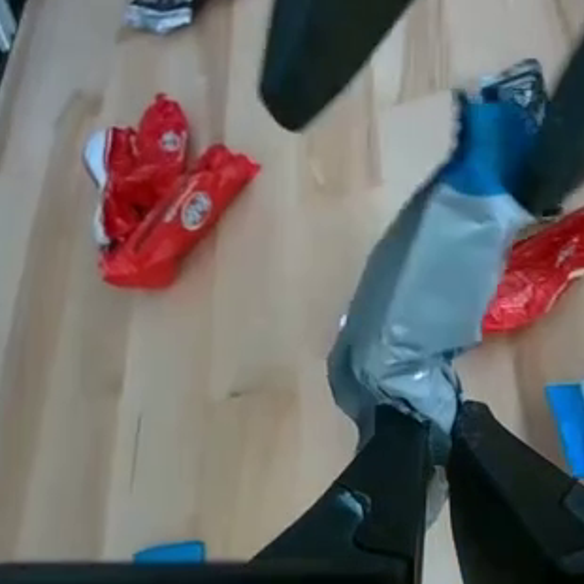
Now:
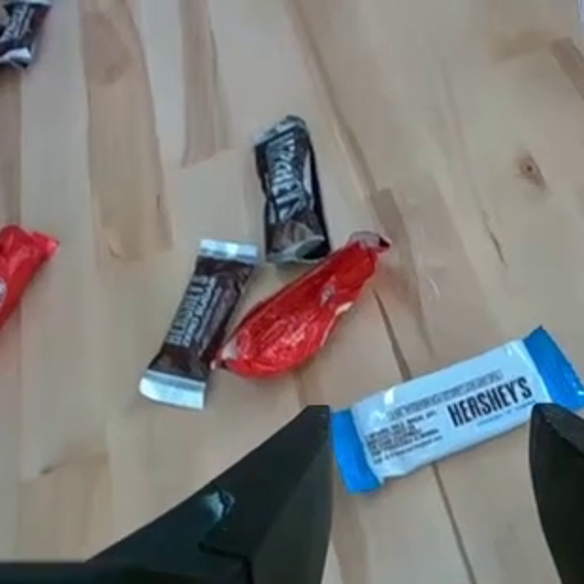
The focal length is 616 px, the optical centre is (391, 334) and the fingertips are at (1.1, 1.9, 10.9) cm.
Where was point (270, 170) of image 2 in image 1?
[501, 115]
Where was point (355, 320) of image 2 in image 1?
out of view
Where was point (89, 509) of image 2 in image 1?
[275, 442]
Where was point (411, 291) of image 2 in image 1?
out of view
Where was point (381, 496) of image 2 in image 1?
out of view
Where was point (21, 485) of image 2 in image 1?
[208, 404]
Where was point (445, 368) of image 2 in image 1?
out of view
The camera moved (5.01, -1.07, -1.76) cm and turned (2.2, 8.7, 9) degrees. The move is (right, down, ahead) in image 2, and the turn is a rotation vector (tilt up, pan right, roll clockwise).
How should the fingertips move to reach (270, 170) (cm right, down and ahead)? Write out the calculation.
Match in image 1: (501, 115)
Lens distortion: small
With the camera's turn undone = (501, 115) rotated by (-2.2, -8.7, -9) degrees = (373, 137)
Parallax in x = 373 - 270 = 103 px
Pixels from centre = 373 - 391 = -18 px
Depth = (focal length * move right - pixels from centre * move ahead) / parallax = (616 * 5.01 - (-18) * (-1.76)) / 103 = (3086.16 - 31.68) / 103 = 3054.48 / 103 = 29.7 cm
Right of the camera = (x - centre x) * depth / focal length = (270 - 391) * 29.7 / 616 = -5.8 cm
Down from the camera = (y - centre y) * depth / focal length = (170 - 334) * 29.7 / 616 = -7.9 cm
From the fingertips = (right, down, depth) - fingertips = (-5.8, -7.9, 29.7) - (1.1, 1.9, 10.9) = (-6.9, -9.8, 18.8) cm
Between the fingers? no
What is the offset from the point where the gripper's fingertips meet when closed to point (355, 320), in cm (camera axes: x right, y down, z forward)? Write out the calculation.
Match in image 1: out of view, so can't triangulate
Depth by eye ≈ 26.1 cm
Right of the camera = (x - centre x) * depth / focal length = (355 - 391) * 26.1 / 616 = -1.5 cm
Down from the camera = (y - centre y) * depth / focal length = (320 - 334) * 26.1 / 616 = -0.6 cm
From the fingertips = (right, down, depth) - fingertips = (-1.5, -0.6, 26.1) - (1.1, 1.9, 10.9) = (-2.6, -2.5, 15.2) cm
Between the fingers? no
